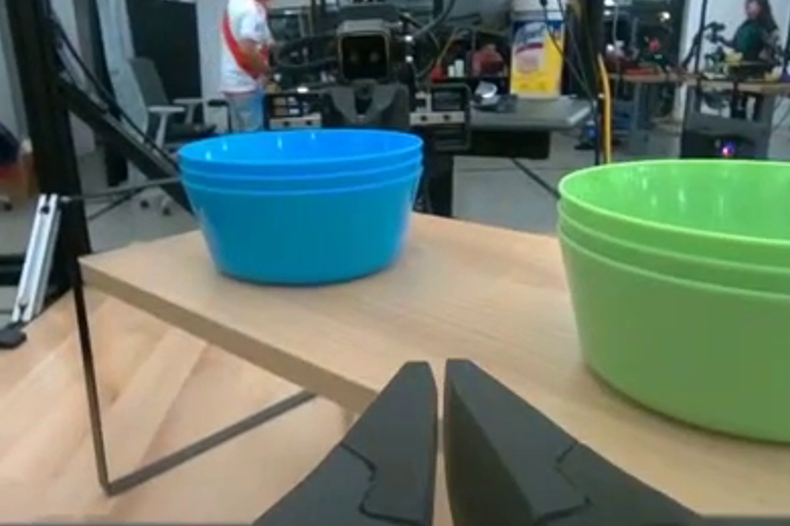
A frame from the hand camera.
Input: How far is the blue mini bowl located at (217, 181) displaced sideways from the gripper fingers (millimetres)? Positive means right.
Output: -80
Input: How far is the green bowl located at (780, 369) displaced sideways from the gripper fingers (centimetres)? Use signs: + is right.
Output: +9.0
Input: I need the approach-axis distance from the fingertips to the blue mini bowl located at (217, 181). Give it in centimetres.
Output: 18.5
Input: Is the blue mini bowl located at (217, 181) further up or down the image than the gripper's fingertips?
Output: up
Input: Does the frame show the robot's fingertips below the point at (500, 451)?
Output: no
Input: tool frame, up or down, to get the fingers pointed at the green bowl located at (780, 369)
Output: down
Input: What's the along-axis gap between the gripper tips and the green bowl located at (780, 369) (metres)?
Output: 0.048
